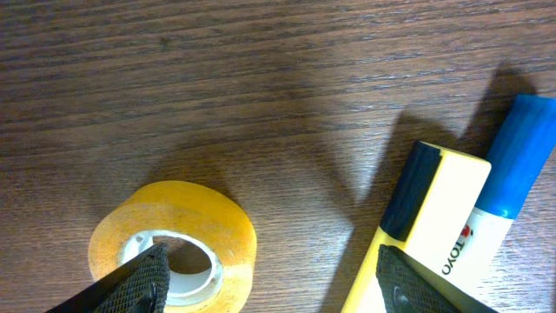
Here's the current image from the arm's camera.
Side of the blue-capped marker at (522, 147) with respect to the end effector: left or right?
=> right
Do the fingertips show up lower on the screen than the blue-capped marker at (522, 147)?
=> Yes
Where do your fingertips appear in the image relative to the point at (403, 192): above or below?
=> Below
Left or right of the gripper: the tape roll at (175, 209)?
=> left
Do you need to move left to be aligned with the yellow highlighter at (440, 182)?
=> No
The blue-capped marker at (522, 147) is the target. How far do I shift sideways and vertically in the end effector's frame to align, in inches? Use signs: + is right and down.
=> [3.1, -1.5]
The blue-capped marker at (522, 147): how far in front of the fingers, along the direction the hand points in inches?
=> 0.4
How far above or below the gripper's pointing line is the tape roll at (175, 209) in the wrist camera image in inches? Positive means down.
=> -0.7
